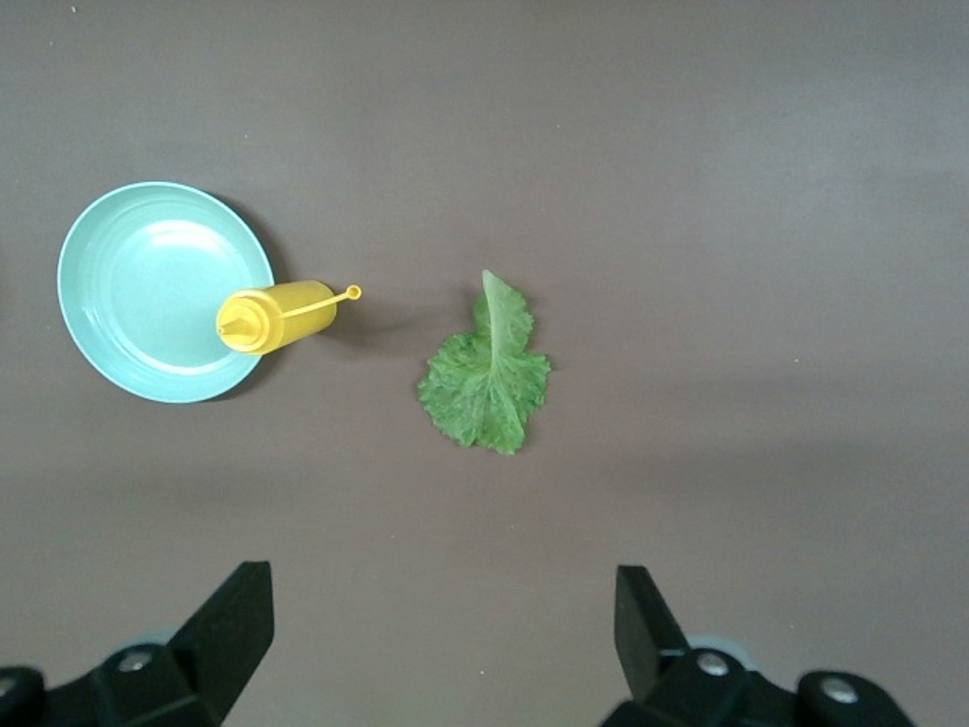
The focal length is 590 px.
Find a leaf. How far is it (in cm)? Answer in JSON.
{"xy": [482, 386], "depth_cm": 54.9}
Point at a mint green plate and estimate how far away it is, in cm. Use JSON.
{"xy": [156, 253], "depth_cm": 53.4}
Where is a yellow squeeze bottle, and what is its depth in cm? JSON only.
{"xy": [261, 318], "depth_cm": 40.0}
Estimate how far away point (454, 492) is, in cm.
58.4
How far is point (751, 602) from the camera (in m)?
0.601
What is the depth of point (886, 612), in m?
0.601
